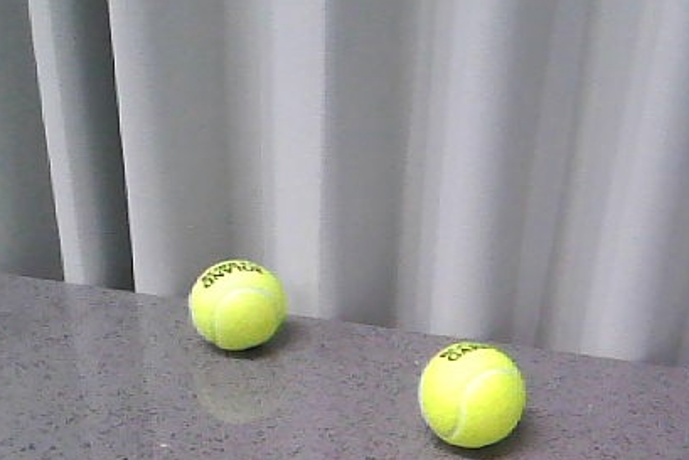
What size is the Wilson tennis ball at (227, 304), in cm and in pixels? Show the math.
Real span ≈ 6.8 cm
Edges: (189, 304), (285, 304)
Apparent span = 285 - 189 = 96 px
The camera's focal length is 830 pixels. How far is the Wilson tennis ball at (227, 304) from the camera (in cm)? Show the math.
Depth = focal length * real span / apparent span = 830 * 6.8 / 96 = 58.8 cm
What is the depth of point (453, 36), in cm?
60.0
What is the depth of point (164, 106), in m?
0.64
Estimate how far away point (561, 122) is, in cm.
63.5
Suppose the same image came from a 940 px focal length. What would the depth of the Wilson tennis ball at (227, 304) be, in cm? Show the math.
Depth = focal length * real span / apparent span = 940 * 6.8 / 96 = 66.6 cm
